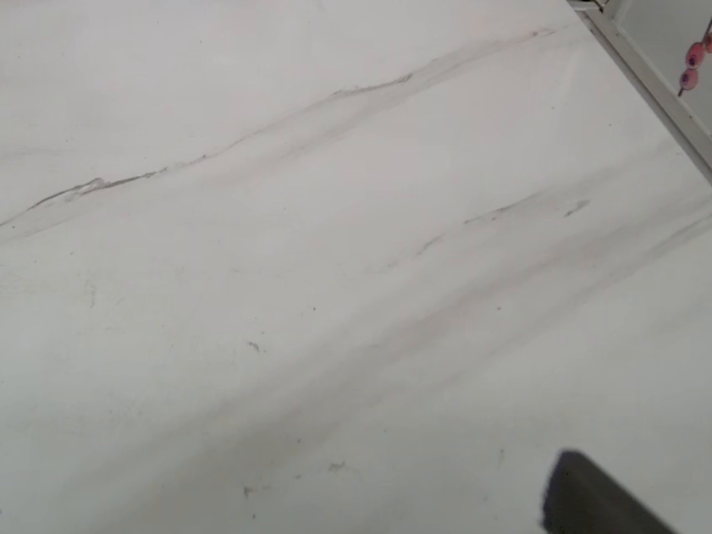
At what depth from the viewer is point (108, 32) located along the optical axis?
303 millimetres

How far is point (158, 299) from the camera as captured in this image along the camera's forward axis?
212mm

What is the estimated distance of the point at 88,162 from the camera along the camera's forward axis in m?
0.245

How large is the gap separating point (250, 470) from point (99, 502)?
45 mm

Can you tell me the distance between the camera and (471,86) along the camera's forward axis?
32.0cm

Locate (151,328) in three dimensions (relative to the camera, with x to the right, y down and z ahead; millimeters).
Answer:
(-75, 20, 204)

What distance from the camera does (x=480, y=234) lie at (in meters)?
0.256

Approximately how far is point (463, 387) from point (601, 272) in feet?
0.274

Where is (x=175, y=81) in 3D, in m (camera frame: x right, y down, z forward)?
(-0.099, -0.094, 0.287)

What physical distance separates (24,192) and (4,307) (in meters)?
0.056

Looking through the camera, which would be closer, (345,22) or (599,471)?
(599,471)

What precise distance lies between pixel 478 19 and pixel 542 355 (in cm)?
22.5

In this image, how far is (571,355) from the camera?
0.753ft

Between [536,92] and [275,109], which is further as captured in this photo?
[536,92]

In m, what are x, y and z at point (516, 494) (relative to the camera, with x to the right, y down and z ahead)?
(0.046, 0.062, 0.197)

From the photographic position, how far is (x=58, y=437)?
0.583 feet

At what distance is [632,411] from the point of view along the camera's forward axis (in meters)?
0.221

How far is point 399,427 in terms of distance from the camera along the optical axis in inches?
7.93

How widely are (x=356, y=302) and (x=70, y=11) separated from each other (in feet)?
0.828

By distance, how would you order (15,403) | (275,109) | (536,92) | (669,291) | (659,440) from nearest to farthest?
1. (15,403)
2. (659,440)
3. (669,291)
4. (275,109)
5. (536,92)

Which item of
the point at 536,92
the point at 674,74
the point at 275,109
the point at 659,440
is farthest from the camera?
the point at 674,74

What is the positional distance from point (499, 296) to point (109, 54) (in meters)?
0.234

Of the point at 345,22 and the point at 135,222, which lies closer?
the point at 135,222
